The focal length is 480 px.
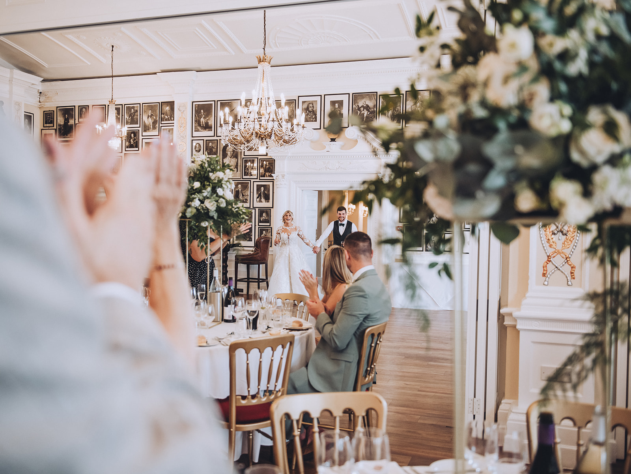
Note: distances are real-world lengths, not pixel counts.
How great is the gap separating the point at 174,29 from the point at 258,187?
11.8 feet

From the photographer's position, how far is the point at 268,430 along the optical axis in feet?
12.4

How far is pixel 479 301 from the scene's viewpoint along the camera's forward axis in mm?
4113

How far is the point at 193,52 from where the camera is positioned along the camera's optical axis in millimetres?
9500

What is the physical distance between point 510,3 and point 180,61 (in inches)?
396

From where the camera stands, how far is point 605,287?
107 cm

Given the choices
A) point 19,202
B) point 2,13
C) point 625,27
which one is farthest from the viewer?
point 2,13

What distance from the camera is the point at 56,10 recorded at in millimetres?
5336

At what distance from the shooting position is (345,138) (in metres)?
9.79

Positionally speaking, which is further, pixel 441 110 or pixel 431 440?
pixel 431 440

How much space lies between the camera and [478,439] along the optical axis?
5.04 feet

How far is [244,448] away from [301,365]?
0.77 metres

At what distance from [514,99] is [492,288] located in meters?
3.46

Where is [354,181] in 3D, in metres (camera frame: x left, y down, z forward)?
(-0.77, -1.11, 9.55)

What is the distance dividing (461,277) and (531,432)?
5.04 ft

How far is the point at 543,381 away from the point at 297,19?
655 centimetres

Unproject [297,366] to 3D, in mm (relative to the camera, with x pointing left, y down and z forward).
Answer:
(145, 1046, 3904)

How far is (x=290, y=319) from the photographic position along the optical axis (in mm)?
4301

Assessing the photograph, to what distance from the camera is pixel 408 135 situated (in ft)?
3.51

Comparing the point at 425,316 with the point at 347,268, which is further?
the point at 347,268

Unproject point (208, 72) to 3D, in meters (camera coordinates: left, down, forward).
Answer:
(2.32, -3.57, 10.48)

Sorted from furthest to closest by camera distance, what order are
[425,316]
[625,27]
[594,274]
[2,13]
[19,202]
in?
[2,13] > [594,274] > [425,316] > [625,27] > [19,202]

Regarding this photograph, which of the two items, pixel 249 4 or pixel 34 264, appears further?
pixel 249 4
